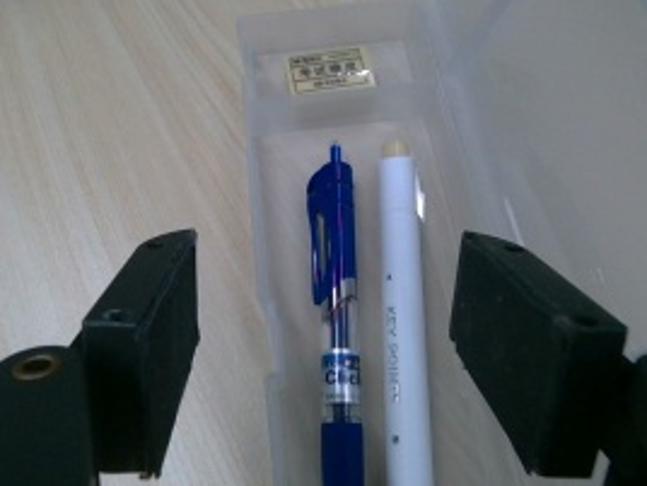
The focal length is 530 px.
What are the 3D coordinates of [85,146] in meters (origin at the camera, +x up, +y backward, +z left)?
(0.038, -0.197, 0.094)

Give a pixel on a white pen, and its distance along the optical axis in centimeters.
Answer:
(406, 303), 16.2 centimeters

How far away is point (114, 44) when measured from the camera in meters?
0.219

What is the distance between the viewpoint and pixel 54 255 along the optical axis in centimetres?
17.8

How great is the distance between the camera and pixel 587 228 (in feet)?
0.460

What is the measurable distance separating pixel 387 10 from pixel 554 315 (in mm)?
188

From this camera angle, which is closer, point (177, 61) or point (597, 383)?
point (597, 383)

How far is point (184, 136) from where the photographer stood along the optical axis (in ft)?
0.657

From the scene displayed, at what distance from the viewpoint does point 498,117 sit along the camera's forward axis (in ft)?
0.586

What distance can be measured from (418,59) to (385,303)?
10.9 cm

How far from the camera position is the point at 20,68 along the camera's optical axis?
0.696 ft

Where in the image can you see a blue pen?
(336, 291)

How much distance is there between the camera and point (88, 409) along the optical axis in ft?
0.192

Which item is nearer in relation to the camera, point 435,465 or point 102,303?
point 102,303

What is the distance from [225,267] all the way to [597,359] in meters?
0.127

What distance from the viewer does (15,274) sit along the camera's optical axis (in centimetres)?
17.4

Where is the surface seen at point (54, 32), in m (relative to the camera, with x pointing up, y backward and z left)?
(0.094, -0.221, 0.120)

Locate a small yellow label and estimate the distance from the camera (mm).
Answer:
(327,71), 213 mm

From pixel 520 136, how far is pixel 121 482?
15.9cm

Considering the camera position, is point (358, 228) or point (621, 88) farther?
point (358, 228)
